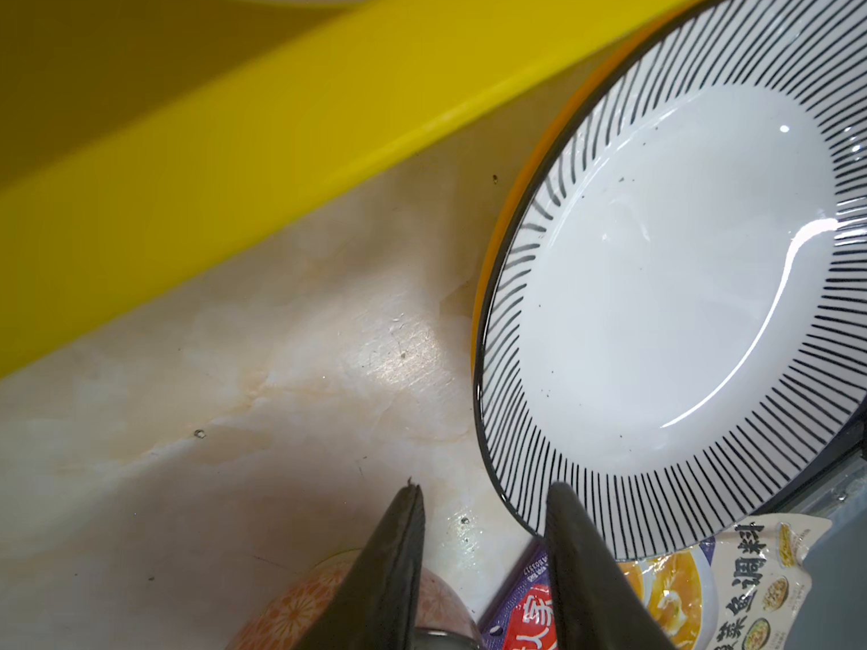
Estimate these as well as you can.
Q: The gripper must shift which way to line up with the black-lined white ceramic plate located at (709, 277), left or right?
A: Right, that's it.
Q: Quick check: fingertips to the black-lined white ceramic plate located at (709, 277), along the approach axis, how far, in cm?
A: Around 8.8 cm to go.
